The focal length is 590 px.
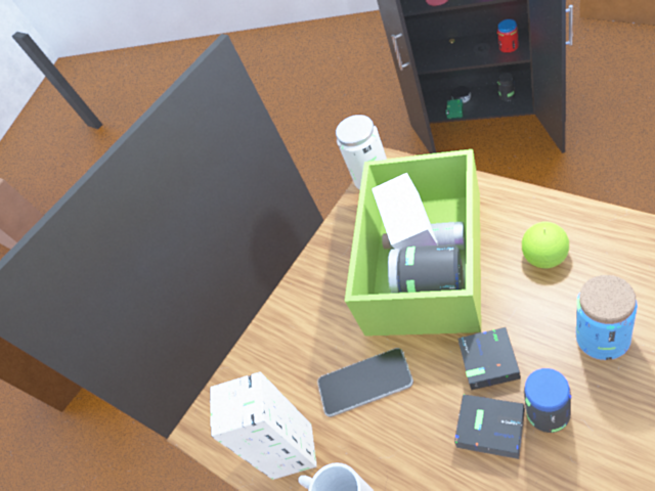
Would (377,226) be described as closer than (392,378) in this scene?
No

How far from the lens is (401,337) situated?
99.7cm

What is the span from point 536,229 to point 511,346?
201 millimetres

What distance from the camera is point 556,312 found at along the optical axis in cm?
93.3

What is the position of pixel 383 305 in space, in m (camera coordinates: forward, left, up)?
(0.925, -0.088, -0.094)

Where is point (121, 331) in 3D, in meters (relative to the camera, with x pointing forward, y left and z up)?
(1.308, 0.444, -0.187)

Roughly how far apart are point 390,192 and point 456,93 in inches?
69.55

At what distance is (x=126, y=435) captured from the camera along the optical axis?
2157 mm

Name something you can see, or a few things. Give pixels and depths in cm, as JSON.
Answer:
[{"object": "box", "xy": [490, 426], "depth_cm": 83.5}, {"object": "jar", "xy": [605, 316], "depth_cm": 77.4}, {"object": "phone", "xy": [364, 382], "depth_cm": 96.2}]

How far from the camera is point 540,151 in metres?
2.315

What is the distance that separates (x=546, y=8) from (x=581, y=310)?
145.4 centimetres

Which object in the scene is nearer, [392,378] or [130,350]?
[392,378]

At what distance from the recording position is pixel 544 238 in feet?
3.075

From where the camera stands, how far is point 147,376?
4.625 ft

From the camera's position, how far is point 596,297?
2.605 feet

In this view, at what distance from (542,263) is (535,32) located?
4.729ft

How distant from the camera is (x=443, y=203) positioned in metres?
1.134

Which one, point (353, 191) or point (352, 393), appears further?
point (353, 191)
